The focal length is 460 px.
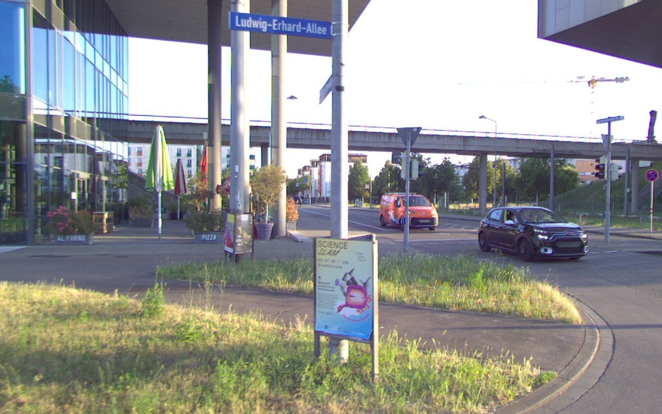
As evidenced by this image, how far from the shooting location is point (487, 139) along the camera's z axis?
41.6m

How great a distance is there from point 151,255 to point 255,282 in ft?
17.1

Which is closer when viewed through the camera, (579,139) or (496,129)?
(496,129)

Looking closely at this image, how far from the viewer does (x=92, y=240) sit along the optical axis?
17173mm

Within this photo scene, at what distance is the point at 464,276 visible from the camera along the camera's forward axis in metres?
9.25

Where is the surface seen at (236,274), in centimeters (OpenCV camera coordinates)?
(-186, 128, 932)

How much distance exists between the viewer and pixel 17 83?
14994 mm

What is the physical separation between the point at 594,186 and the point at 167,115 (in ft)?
181

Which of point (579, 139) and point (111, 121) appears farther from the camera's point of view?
point (579, 139)

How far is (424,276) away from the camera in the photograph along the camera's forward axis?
8.95 meters

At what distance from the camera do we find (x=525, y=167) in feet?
190

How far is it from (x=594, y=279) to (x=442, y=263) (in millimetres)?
3266

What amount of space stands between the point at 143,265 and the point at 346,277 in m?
5.21

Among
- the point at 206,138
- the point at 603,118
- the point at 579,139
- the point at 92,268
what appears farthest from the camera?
the point at 579,139

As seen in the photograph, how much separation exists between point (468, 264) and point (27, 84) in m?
14.1

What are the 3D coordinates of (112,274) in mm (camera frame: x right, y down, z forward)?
(-4425, 1315, 9720)

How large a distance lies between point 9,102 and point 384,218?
58.9 ft

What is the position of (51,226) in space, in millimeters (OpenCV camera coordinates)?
(-8764, 599, 15181)

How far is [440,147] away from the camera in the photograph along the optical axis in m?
40.9

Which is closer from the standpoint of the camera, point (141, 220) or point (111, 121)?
point (141, 220)

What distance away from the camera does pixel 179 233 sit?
2137 cm

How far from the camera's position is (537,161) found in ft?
190

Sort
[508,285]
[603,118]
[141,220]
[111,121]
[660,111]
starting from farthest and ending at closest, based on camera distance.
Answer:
[660,111] > [111,121] > [141,220] > [603,118] > [508,285]
